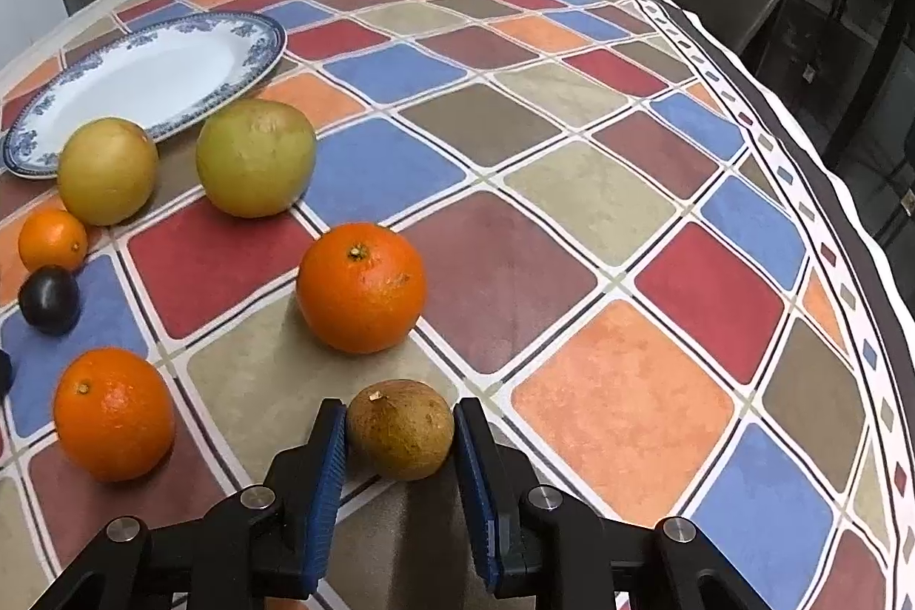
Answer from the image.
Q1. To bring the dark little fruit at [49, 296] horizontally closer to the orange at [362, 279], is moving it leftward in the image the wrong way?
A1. Yes.

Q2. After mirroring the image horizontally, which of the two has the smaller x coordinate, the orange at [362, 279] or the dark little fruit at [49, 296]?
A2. The orange.

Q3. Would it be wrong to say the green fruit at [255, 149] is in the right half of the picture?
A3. Yes.

